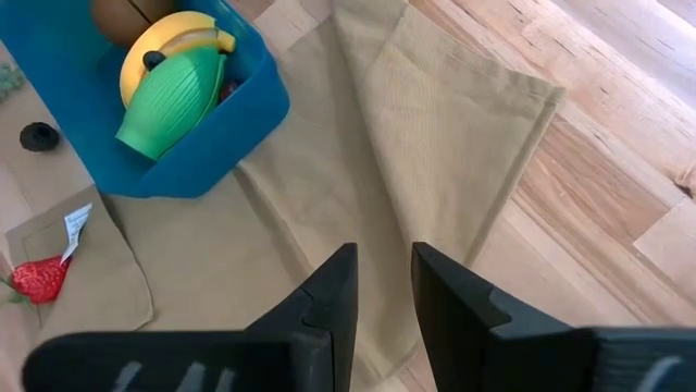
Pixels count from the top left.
Let me know if the small dark ball seen at <39, 137> or the banana is nearer to the fingertips. -> Pretty sure it's the banana.
Let me know if the tan cloth seen at <385, 169> or the strawberry is nearer to the fingertips. -> Pretty sure it's the tan cloth.
